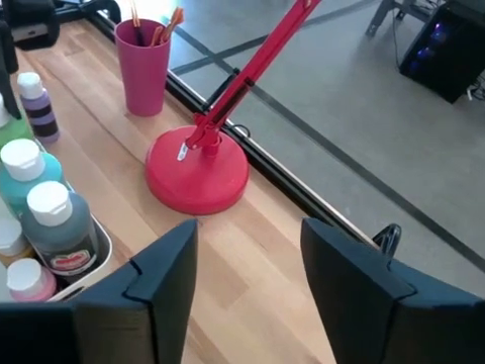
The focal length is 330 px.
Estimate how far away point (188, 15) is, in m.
2.46
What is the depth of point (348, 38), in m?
2.62
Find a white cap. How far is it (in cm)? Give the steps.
Location: (49, 197)
Edges: (42, 182), (57, 224)
Size in pixels = √((57 − 42)² + (224 − 182)²) = 45 px
Actual size ≈ 3.3 cm
Distance from the camera = focal length × actual size ÷ size in pixels = 330 × 3.3 ÷ 45 = 24.2 cm
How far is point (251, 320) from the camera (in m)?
0.37
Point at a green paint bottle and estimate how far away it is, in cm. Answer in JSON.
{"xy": [3, 127], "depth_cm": 26.6}
